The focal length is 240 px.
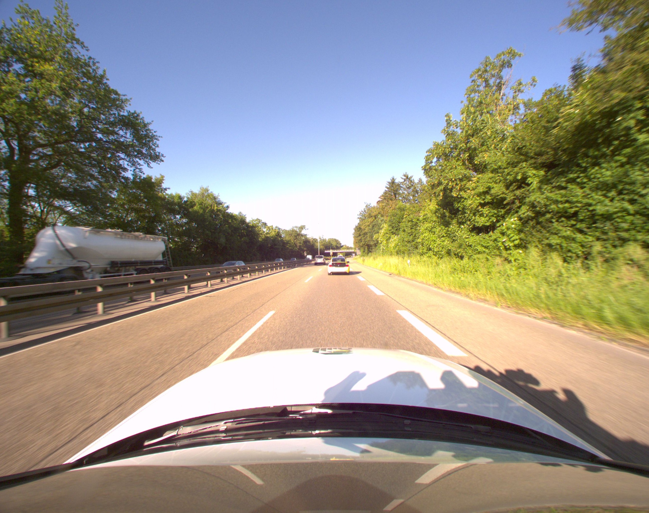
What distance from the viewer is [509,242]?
10936mm

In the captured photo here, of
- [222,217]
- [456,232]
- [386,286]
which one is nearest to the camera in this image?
[386,286]

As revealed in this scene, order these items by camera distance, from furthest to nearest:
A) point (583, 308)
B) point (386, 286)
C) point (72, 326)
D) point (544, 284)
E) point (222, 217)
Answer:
point (222, 217) > point (386, 286) > point (544, 284) > point (72, 326) > point (583, 308)

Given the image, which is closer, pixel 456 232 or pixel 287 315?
pixel 287 315

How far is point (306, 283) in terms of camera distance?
1349cm

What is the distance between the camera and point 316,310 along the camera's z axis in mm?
6906

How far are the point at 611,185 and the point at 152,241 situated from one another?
25.7 m

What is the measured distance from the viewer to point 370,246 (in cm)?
5957

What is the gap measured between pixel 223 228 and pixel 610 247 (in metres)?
44.6

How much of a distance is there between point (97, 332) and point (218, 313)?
2.41m

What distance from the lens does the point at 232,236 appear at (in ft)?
168

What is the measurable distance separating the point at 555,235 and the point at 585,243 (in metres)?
1.02

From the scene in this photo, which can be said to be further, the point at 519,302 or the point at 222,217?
the point at 222,217

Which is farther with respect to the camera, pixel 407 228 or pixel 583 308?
pixel 407 228

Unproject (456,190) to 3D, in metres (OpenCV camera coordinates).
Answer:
(7.01, -3.46, 13.30)

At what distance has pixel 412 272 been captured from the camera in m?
14.9

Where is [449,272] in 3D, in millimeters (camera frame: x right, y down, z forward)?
(5978, 879, 12099)

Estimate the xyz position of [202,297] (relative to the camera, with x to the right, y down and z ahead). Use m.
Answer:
(-4.82, 1.61, 9.29)

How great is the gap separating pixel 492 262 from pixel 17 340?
1644 centimetres

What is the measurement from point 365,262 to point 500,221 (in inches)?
1121

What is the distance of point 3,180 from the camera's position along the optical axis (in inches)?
621

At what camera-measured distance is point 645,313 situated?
415cm

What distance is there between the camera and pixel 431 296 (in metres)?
9.07
